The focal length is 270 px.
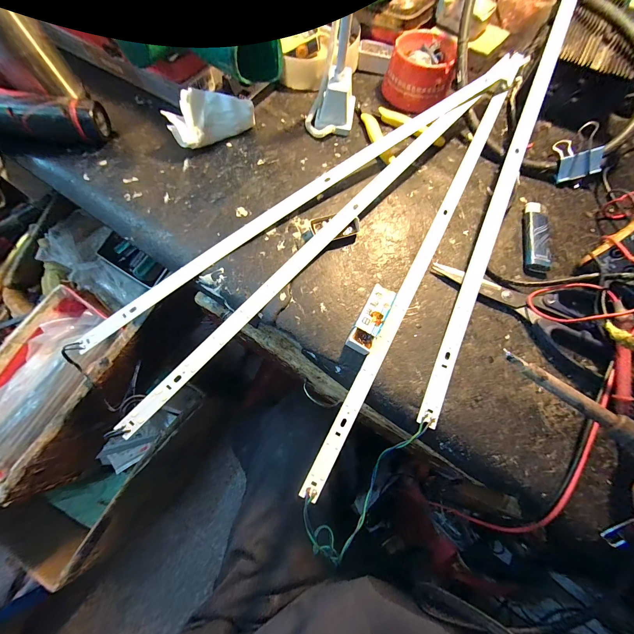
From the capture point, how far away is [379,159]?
0.322 metres

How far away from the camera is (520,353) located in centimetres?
25.1

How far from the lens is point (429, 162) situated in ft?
1.080

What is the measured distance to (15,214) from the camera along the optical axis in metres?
0.426

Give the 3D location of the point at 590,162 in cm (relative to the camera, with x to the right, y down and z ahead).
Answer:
(30.7, -17.4, 30.8)

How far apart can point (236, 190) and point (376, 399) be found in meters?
0.261

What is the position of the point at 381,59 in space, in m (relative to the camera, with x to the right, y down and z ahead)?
(0.090, -0.359, 0.382)

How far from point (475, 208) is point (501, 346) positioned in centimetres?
16.0

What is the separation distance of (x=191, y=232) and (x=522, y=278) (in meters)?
0.342

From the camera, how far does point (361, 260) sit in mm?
278

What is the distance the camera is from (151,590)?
85.6cm

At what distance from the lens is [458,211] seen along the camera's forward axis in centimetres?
30.6

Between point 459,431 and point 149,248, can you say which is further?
point 149,248

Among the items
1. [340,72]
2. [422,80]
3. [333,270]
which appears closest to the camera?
[333,270]

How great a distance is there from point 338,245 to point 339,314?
74 millimetres

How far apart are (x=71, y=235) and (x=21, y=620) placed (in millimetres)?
1159

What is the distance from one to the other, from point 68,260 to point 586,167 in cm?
66.9

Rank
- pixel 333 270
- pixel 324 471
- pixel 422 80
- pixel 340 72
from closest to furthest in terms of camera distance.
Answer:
1. pixel 324 471
2. pixel 333 270
3. pixel 340 72
4. pixel 422 80

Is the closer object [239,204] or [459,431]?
[459,431]

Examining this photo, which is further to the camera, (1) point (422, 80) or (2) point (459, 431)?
(1) point (422, 80)

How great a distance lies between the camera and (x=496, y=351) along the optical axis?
251 mm

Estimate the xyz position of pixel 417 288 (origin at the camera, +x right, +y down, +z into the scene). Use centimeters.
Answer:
(9.5, -2.7, 26.1)

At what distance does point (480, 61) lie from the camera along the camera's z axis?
0.353 m
